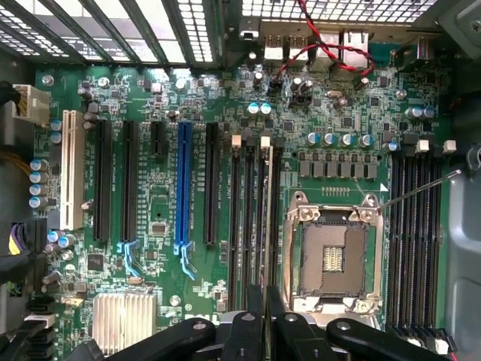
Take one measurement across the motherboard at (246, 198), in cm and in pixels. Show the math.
Actual size ≈ 29.4 cm
Opposite edges: (36, 214), (418, 186)
Size in the image = sqrt((418 - 36)^2 + (214 - 186)^2) = 383 px
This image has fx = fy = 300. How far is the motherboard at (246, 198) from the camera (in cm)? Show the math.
Distance = focal length * actual size / size in the image = 300 * 29.4 / 383 = 23.0 cm
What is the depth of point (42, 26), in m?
0.171
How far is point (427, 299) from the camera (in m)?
0.229
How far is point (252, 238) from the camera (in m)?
0.226
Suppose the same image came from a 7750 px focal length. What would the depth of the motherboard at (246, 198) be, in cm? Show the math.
Distance = focal length * actual size / size in the image = 7750 * 29.4 / 383 = 594.9 cm
